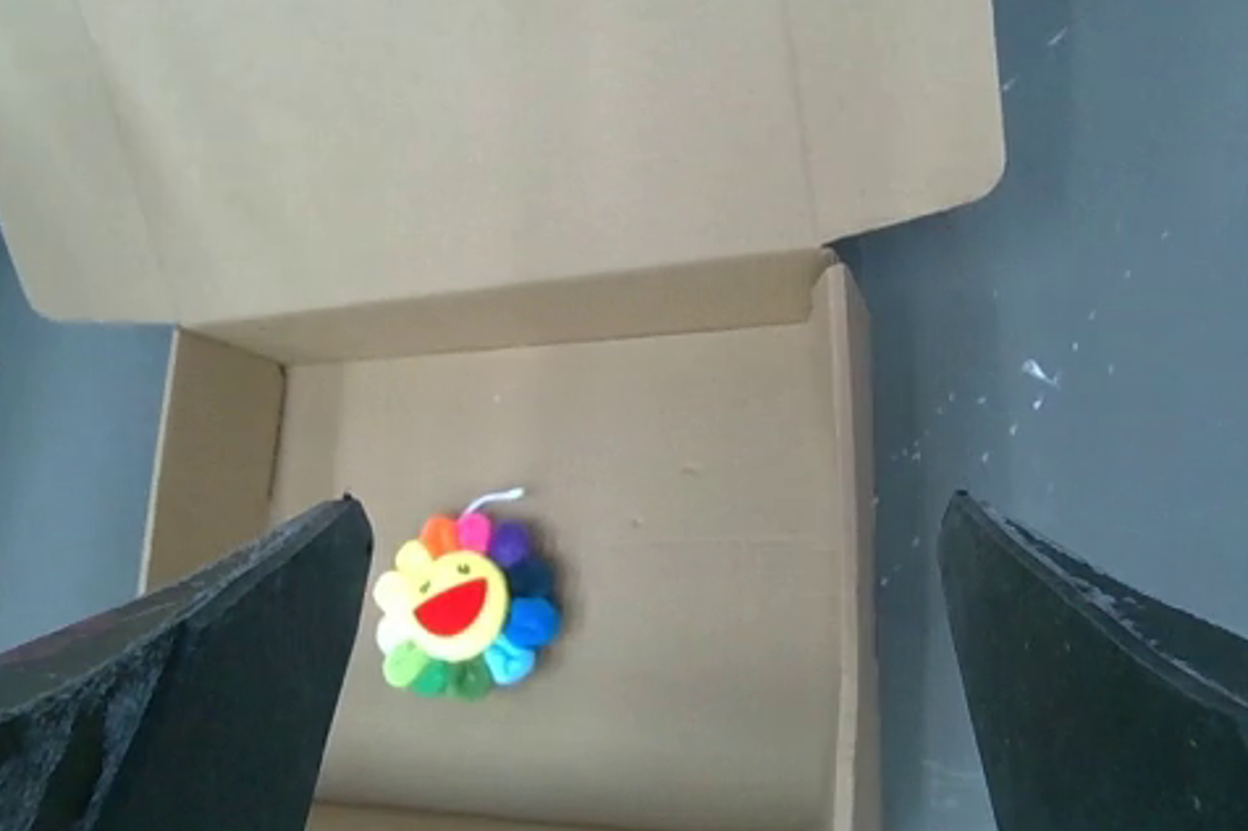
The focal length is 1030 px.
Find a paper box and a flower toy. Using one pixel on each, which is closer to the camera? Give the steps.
Paper box: at (465, 82), depth ≈ 32.5 cm
Flower toy: at (465, 596), depth ≈ 37.3 cm
Comparison: 32.5 < 37.3
Closer: paper box
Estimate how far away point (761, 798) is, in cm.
34.5
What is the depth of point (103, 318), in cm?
39.2
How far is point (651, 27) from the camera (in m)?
0.301
